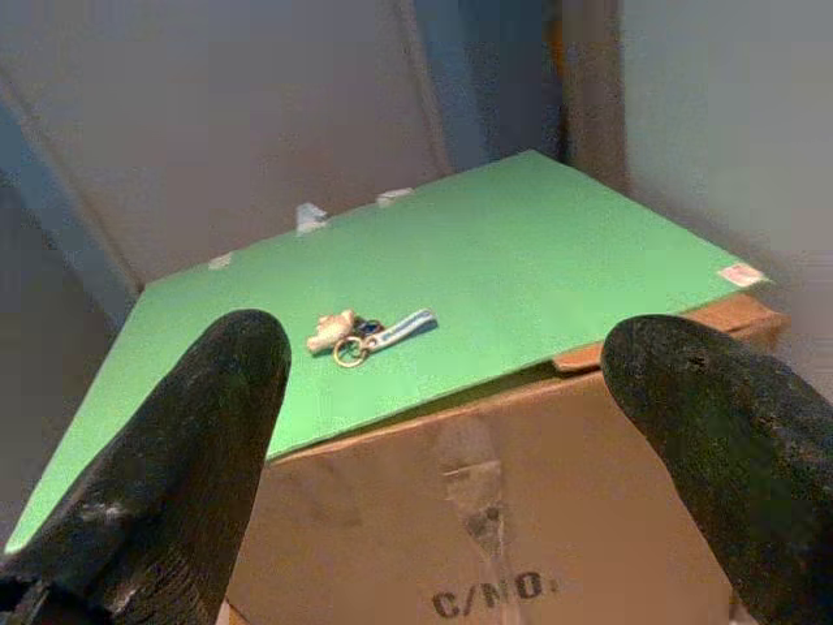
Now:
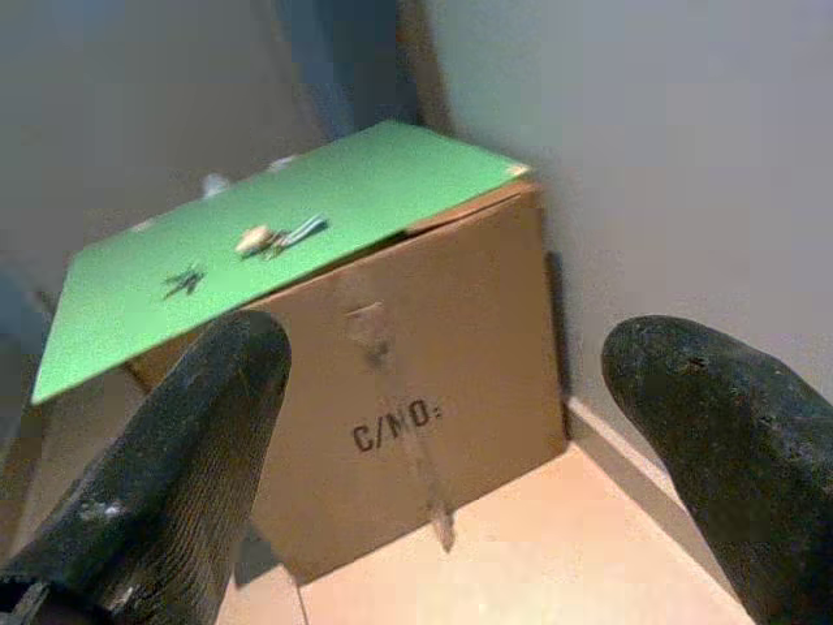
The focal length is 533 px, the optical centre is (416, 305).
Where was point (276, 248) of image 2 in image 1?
[362, 350]
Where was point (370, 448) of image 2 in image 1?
[453, 615]
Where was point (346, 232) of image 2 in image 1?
[466, 345]
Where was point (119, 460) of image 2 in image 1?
on the gripper
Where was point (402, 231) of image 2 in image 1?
[550, 363]
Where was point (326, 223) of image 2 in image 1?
[436, 322]
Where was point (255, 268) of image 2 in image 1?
[328, 380]
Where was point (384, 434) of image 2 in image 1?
[476, 603]
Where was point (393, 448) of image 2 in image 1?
[484, 617]
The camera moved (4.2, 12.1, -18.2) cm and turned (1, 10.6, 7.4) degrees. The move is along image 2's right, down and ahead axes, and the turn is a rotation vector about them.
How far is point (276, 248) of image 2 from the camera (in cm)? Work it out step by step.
In image 1: (362, 350)
Lens distortion: small
Without the rotation = (362, 350) rotated by (-1, -10.6, -7.4) degrees = (267, 375)
Shift in y = 375 − 248 = 127 px
Pixels from centre = 375 − 305 = 70 px
Depth = (focal length × move down − pixels from centre × move ahead) / shift = (533 × 12.1 − 70 × (-18.2)) / 127 = (6449.3 − (-1274)) / 127 = 7723.3 / 127 = 60.8 cm
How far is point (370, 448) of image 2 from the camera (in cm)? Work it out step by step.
In image 1: (453, 615)
Lens distortion: small
Without the rotation = (453, 615) rotated by (-1, -10.6, -7.4) degrees = (395, 626)
Shift in y = 626 − 448 = 178 px
Pixels from centre = 626 − 305 = 321 px
Depth = (focal length × move down − pixels from centre × move ahead) / shift = (533 × 12.1 − 321 × (-18.2)) / 178 = (6449.3 − (-5842.2)) / 178 = 12291.5 / 178 = 69.1 cm
